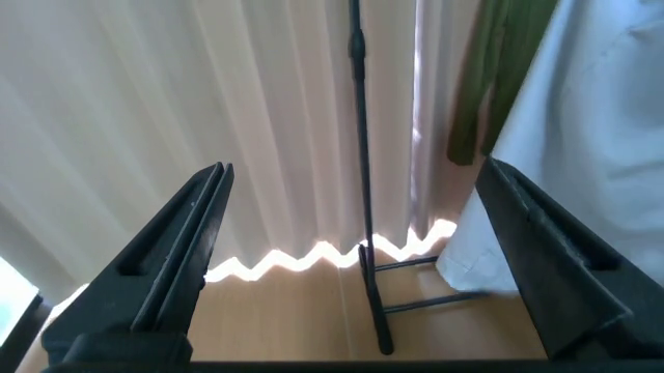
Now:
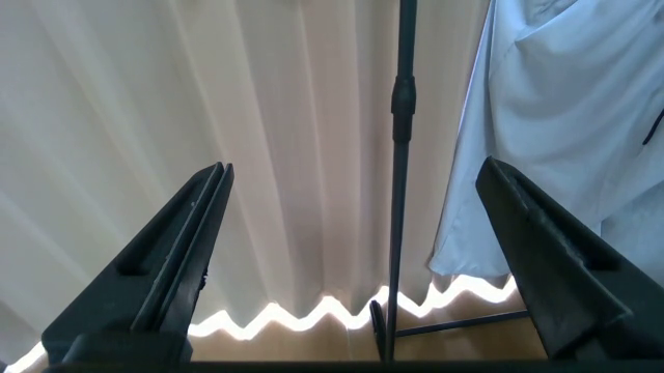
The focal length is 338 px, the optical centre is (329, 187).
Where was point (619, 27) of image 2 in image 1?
out of view
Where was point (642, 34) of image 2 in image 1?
out of view
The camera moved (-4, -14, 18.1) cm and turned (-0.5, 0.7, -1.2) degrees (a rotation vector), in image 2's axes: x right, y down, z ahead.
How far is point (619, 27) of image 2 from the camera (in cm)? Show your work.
Match in image 1: out of view, so can't triangulate
Depth by eye ≈ 39.6 cm
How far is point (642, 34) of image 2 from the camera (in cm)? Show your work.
Match in image 1: out of view, so can't triangulate
Depth by eye ≈ 39.6 cm
